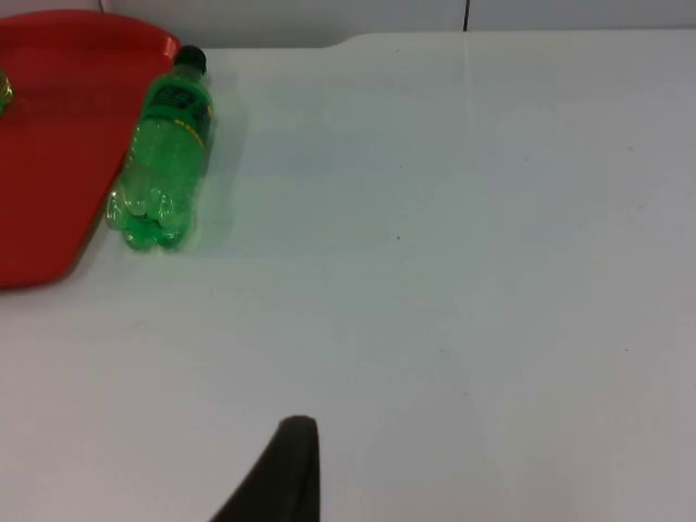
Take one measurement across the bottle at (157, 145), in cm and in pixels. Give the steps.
Real size ~ 6.0 cm
Edges: (131, 139), (204, 158)
Apparent size = sqrt((204 - 131)**2 + (158 - 139)**2) = 75 px
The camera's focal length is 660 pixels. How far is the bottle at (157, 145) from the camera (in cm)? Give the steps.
Depth = focal length * real size / apparent size = 660 * 6.0 / 75 = 52.8 cm
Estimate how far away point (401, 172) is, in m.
0.588
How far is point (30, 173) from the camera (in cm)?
59.9
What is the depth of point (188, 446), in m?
0.424
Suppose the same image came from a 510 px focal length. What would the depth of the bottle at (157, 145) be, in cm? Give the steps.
Depth = focal length * real size / apparent size = 510 * 6.0 / 75 = 40.8 cm
